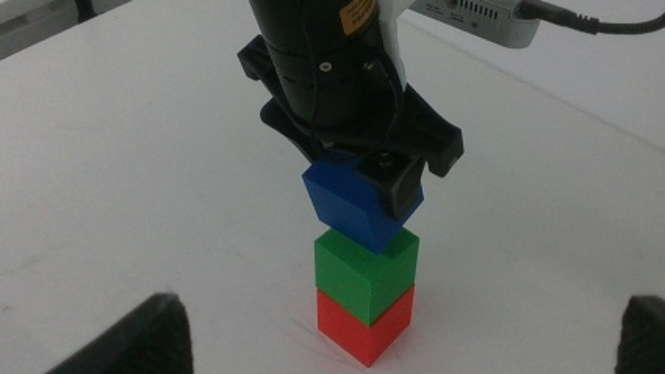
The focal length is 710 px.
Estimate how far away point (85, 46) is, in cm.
76.6
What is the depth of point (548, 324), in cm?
54.3
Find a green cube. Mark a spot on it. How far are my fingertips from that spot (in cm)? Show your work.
Where the fingertips would meet: at (404, 348), depth ≈ 11.9 cm
Green cube: at (362, 279), depth ≈ 44.6 cm
Ahead = object depth - fingertip depth = 44.6 - 11.9 = 32.7 cm
Right of the fingertips ≈ -0.6 cm
Down from the fingertips ≈ 4.5 cm
Total distance = √(ahead² + right² + down²) = √(32.7² + (-0.6)² + 4.5²) = 33.0 cm
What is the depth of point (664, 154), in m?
0.693
